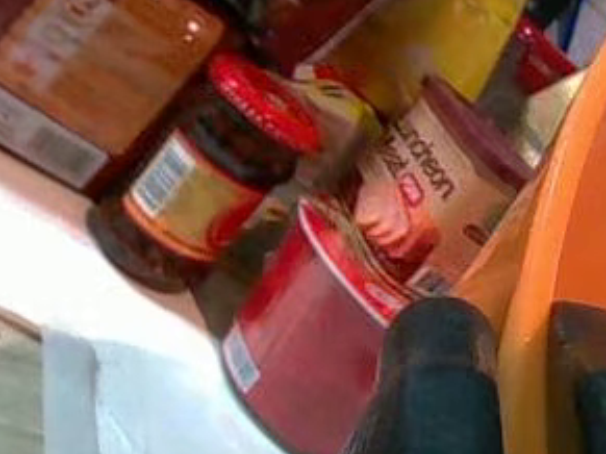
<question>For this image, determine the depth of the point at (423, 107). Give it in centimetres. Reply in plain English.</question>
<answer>I'd estimate 41.6 cm.</answer>
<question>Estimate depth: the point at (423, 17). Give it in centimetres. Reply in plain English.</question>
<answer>Roughly 46.7 cm.</answer>
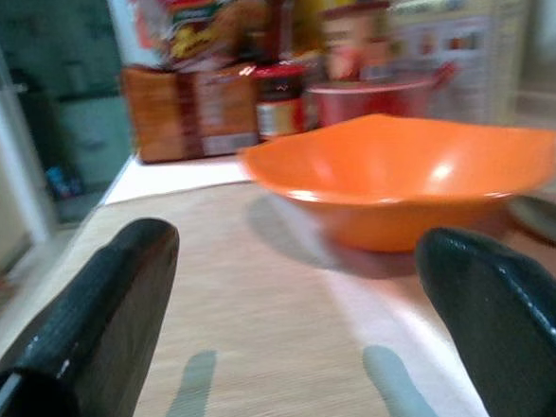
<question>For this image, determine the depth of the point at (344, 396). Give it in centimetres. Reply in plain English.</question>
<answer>I'd estimate 15.2 cm.</answer>
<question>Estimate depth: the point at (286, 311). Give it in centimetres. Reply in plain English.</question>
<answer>Roughly 20.5 cm.</answer>
